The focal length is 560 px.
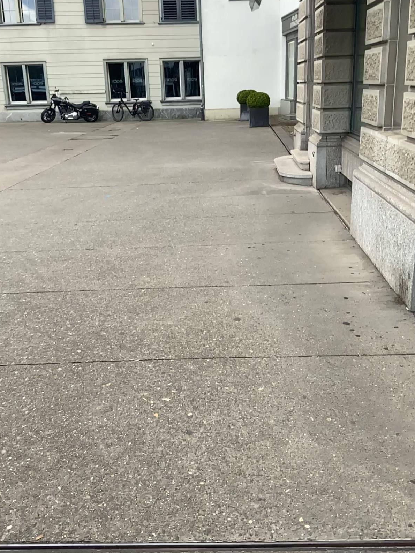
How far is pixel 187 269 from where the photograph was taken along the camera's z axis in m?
4.66

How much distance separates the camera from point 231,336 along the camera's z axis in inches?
134

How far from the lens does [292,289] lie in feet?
13.5

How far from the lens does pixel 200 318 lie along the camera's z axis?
145 inches

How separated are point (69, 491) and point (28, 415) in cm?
63

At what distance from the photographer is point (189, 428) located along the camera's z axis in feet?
8.36

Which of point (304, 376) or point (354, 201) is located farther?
point (354, 201)

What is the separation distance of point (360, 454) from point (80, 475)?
3.74ft

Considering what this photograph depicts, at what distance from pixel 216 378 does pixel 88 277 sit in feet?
6.35

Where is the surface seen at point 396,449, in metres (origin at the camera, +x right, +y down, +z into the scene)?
(0.79, 0.72, 2.35)

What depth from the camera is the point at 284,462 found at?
230 centimetres

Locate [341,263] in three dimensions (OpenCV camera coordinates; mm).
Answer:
(1131, -108, 4690)

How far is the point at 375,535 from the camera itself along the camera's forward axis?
1926mm

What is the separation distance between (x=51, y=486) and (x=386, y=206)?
294 centimetres

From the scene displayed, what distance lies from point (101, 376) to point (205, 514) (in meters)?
1.18

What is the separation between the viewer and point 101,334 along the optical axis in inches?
139

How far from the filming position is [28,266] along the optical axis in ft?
15.7

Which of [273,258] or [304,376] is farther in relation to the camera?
[273,258]

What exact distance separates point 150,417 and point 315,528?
3.11ft

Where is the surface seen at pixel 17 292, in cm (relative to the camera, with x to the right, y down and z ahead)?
(-144, 12, 426)
